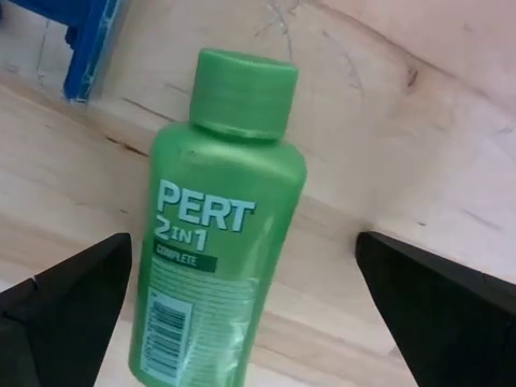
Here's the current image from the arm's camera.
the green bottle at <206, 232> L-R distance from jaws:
0.014 metres to the left.
